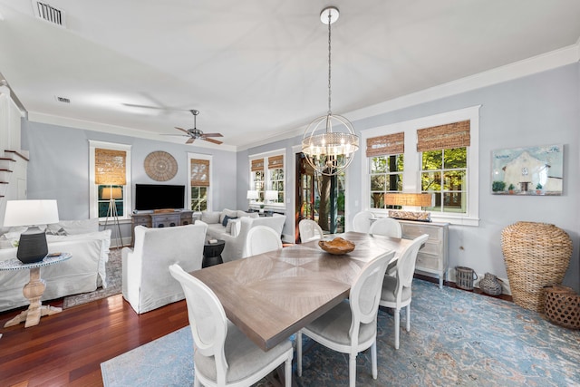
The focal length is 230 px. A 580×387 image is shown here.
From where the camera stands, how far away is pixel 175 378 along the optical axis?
163 cm

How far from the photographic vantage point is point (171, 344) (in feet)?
6.53

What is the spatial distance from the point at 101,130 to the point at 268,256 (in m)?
5.59

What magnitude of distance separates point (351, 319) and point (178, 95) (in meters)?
3.93

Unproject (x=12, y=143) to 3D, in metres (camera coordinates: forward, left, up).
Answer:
(3.83, 4.72, 0.85)

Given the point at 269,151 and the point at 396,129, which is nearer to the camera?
the point at 396,129

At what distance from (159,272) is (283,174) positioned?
3998 millimetres

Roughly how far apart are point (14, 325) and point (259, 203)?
496 cm

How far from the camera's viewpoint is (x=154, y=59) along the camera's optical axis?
2.65 m

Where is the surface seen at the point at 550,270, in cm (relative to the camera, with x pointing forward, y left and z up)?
(240, -277, -82)

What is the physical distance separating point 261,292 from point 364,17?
2.40 m

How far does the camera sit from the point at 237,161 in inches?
300

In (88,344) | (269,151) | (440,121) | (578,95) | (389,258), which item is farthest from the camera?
(269,151)

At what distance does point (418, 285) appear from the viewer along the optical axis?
321 centimetres

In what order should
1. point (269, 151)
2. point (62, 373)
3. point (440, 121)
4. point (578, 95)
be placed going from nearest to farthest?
point (62, 373), point (578, 95), point (440, 121), point (269, 151)

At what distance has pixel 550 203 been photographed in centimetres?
260

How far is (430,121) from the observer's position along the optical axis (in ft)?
11.4

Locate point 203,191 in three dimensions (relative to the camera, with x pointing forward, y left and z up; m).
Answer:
(6.98, 2.68, 0.06)

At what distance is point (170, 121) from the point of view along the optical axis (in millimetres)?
5043

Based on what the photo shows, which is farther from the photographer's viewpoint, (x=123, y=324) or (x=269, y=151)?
(x=269, y=151)

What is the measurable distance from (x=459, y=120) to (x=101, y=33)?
4.41m

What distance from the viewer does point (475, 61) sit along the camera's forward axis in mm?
2691

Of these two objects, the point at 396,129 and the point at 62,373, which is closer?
the point at 62,373
